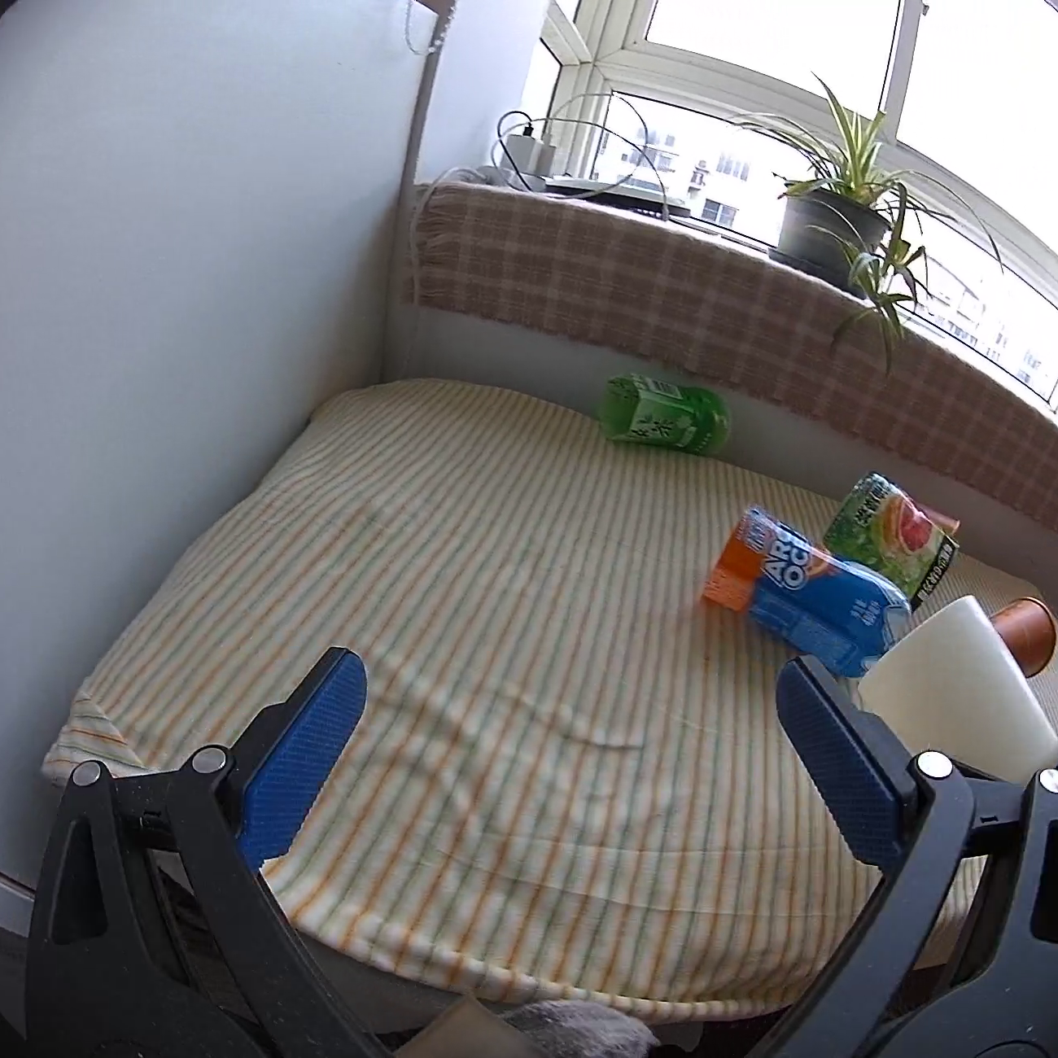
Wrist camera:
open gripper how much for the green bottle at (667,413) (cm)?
The green bottle at (667,413): about 5.9 cm.
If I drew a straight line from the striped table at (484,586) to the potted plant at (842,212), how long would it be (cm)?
Looks like 55.7 cm.
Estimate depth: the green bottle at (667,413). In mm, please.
417 mm or so.
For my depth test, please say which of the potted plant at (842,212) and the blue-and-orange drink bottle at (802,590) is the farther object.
The potted plant, I'd say.
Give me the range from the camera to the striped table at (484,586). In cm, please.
27.0 cm from the camera.
